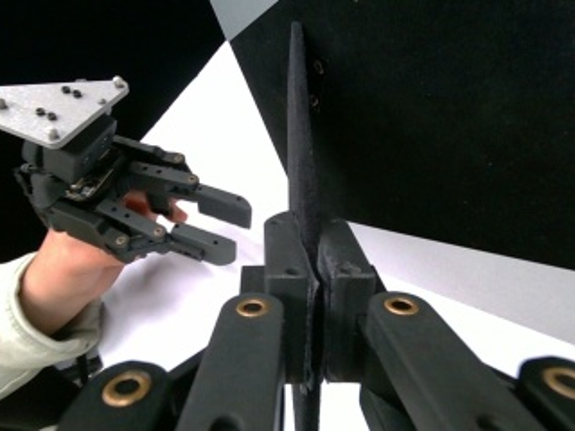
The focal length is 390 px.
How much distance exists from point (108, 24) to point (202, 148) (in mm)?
643

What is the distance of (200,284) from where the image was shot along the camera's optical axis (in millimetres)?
319

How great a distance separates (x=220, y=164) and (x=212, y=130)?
0.222 ft

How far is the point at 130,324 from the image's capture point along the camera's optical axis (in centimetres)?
33.8

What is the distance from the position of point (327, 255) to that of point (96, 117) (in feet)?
0.646

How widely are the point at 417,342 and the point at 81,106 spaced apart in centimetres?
22.7

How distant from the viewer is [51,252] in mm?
276

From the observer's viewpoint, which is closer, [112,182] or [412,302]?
[412,302]

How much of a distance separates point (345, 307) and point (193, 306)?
0.253 metres

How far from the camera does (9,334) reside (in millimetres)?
287

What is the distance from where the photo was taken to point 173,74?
100.3 centimetres

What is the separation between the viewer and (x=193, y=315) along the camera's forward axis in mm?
303

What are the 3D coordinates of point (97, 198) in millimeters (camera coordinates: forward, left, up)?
(250, 125, 11)

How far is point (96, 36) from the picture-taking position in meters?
0.860

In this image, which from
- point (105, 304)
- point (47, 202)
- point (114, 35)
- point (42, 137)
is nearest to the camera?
point (42, 137)

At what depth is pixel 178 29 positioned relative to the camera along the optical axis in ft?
3.191

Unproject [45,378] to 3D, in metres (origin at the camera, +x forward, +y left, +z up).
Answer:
(0.449, 0.288, -0.194)

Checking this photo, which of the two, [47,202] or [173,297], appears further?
[173,297]

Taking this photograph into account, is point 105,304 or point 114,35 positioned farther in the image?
point 114,35

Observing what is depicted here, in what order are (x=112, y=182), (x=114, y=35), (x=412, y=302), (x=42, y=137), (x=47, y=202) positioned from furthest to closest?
1. (x=114, y=35)
2. (x=112, y=182)
3. (x=47, y=202)
4. (x=42, y=137)
5. (x=412, y=302)

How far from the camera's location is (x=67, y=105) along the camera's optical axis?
0.217 meters

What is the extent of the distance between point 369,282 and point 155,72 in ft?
3.391

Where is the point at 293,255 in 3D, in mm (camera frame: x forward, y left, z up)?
(85, -1, -9)
